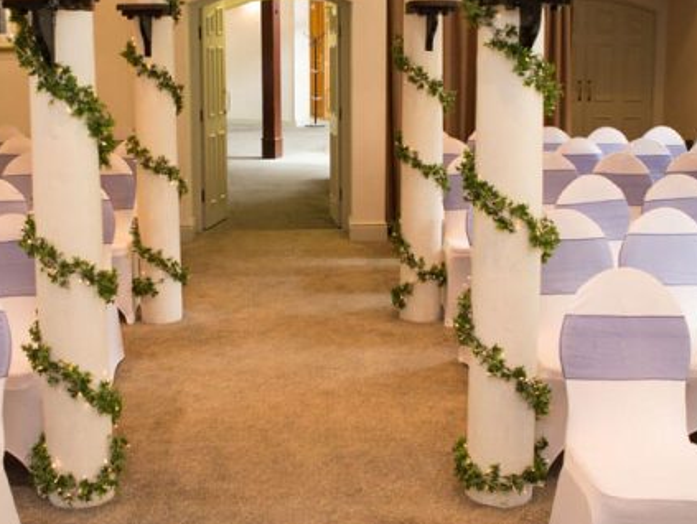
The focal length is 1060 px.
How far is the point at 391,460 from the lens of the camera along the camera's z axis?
5.30 meters

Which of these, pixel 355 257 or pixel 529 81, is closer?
pixel 529 81

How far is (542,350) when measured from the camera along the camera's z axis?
5228 millimetres

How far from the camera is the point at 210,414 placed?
19.3 ft

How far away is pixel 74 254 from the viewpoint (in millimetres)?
4623

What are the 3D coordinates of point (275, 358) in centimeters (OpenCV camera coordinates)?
(-47, 61, 684)

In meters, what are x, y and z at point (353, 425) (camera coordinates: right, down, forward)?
(0.02, 0.87, 5.73)

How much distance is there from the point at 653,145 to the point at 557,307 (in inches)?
164

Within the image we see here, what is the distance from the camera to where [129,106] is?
446 inches

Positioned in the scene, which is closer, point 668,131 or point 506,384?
point 506,384

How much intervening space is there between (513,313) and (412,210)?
307cm

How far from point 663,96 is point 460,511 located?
10245mm

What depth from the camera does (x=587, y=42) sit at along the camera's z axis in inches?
539

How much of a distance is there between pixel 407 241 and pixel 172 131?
1.89 meters

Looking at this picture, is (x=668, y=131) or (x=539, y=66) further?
(x=668, y=131)

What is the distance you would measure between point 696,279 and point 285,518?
2.42 m

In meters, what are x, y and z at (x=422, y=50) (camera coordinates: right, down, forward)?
(0.53, -1.50, 7.45)

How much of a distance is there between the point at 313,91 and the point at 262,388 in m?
16.8

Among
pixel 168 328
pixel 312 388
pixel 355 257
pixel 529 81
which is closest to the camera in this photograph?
pixel 529 81

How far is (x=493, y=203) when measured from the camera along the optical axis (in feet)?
15.2

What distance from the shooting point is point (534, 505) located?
16.0ft

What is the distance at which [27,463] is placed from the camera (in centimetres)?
485

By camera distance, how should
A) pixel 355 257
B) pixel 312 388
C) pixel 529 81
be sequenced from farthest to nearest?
pixel 355 257
pixel 312 388
pixel 529 81
